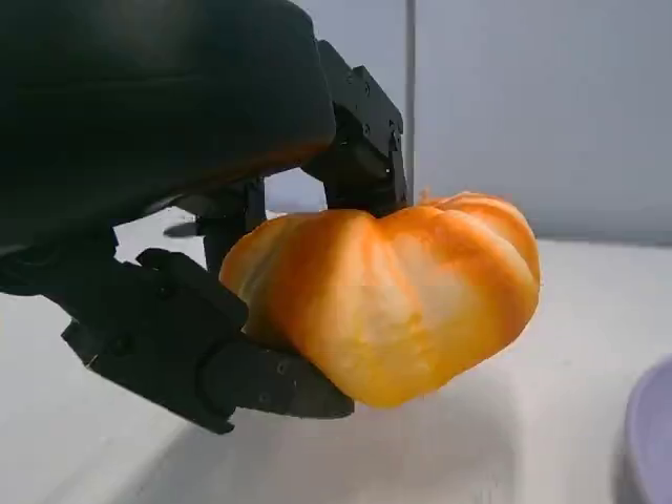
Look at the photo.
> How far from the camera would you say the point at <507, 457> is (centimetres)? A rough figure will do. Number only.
18
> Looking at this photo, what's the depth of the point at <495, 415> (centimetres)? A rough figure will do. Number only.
20
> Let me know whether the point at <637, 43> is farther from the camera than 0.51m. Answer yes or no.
no
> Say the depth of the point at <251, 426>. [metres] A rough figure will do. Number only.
0.20
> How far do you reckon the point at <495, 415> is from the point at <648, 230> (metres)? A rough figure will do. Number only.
0.32
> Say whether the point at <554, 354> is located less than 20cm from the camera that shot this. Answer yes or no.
no
